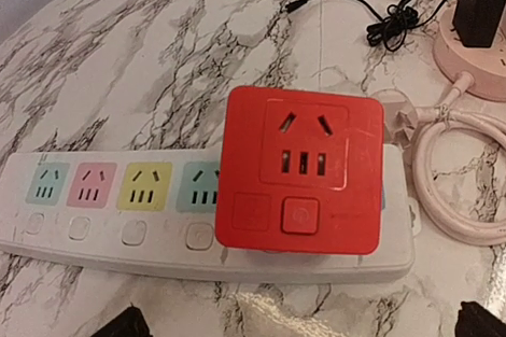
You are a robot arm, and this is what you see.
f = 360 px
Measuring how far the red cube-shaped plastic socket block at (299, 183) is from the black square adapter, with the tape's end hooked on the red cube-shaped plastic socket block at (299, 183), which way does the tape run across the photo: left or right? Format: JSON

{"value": "right"}

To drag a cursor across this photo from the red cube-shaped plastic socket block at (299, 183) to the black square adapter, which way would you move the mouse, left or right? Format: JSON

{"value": "right"}

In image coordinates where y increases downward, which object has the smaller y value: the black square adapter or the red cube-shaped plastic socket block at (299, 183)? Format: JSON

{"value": "the black square adapter"}

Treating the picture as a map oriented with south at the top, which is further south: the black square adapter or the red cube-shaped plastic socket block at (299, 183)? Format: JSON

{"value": "the black square adapter"}

